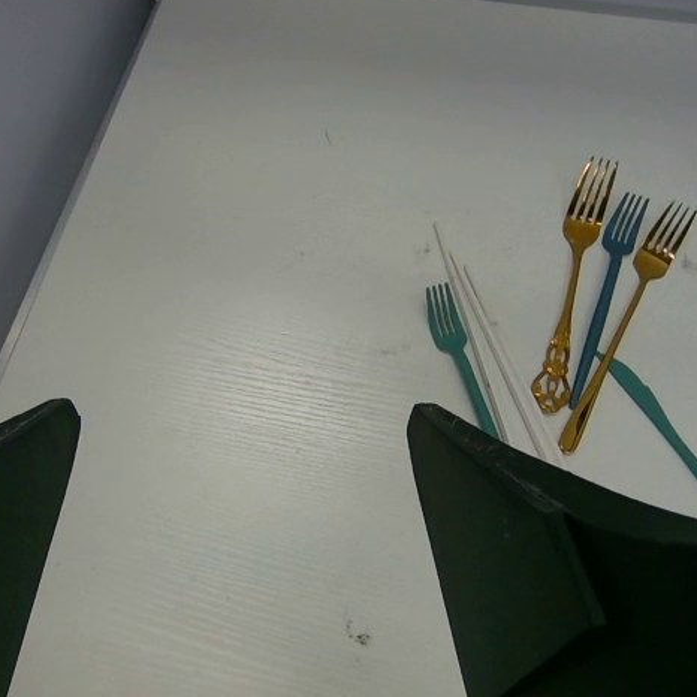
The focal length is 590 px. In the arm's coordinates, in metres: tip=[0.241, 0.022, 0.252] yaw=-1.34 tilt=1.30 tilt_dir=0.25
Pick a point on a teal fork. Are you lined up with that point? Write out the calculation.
Teal fork: pixel (446, 326)
Going straight down, the gripper lands at: (277, 528)
Offset right in the image: about 0.121 m
Offset up in the image: about 0.138 m
Image right, in the arm's axes = (cos(yaw), sin(yaw)) = (cos(-1.34), sin(-1.34)) = (0.229, -0.973)
Image up, in the arm's axes = (-sin(yaw), cos(yaw)) = (0.973, 0.229)
Move = offset right * image right + offset up * image up = 0.121 * (0.229, -0.973) + 0.138 * (0.973, 0.229) = (0.162, -0.086) m
New position = tip + move = (0.241, 0.022) + (0.162, -0.086) = (0.403, -0.064) m
Length of the move = sqrt(0.162^2 + (-0.086)^2) = 0.183 m
Lined up (within 0.02 m)? 0.183 >= 0.02, so no
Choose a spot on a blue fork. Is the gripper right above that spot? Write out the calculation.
Blue fork: pixel (619, 237)
Going straight down, the gripper lands at: (277, 528)
Offset right in the image: about 0.257 m
Offset up in the image: about 0.208 m
Image right, in the arm's axes = (cos(yaw), sin(yaw)) = (cos(-1.34), sin(-1.34)) = (0.229, -0.973)
Image up, in the arm's axes = (-sin(yaw), cos(yaw)) = (0.973, 0.229)
Move = offset right * image right + offset up * image up = 0.257 * (0.229, -0.973) + 0.208 * (0.973, 0.229) = (0.261, -0.202) m
New position = tip + move = (0.241, 0.022) + (0.261, -0.202) = (0.502, -0.180) m
Length of the move = sqrt(0.261^2 + (-0.202)^2) = 0.330 m
Lined up (within 0.02 m)? 0.330 >= 0.02, so no
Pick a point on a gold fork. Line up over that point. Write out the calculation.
Gold fork: pixel (655, 255)
Going straight down, the gripper lands at: (277, 528)
Offset right in the image: about 0.280 m
Offset up in the image: about 0.192 m
Image right, in the arm's axes = (cos(yaw), sin(yaw)) = (cos(-1.34), sin(-1.34)) = (0.229, -0.973)
Image up, in the arm's axes = (-sin(yaw), cos(yaw)) = (0.973, 0.229)
Move = offset right * image right + offset up * image up = 0.280 * (0.229, -0.973) + 0.192 * (0.973, 0.229) = (0.251, -0.228) m
New position = tip + move = (0.241, 0.022) + (0.251, -0.228) = (0.492, -0.206) m
Length of the move = sqrt(0.251^2 + (-0.228)^2) = 0.339 m
Lined up before the move (within 0.02 m)? 0.339 >= 0.02, so no
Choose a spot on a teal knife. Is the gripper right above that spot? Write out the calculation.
Teal knife: pixel (622, 374)
Going straight down, the gripper lands at: (277, 528)
Offset right in the image: about 0.236 m
Offset up in the image: about 0.099 m
Image right, in the arm's axes = (cos(yaw), sin(yaw)) = (cos(-1.34), sin(-1.34)) = (0.229, -0.973)
Image up, in the arm's axes = (-sin(yaw), cos(yaw)) = (0.973, 0.229)
Move = offset right * image right + offset up * image up = 0.236 * (0.229, -0.973) + 0.099 * (0.973, 0.229) = (0.150, -0.207) m
New position = tip + move = (0.241, 0.022) + (0.150, -0.207) = (0.391, -0.185) m
Length of the move = sqrt(0.150^2 + (-0.207)^2) = 0.256 m
Lined up (within 0.02 m)? 0.256 >= 0.02, so no
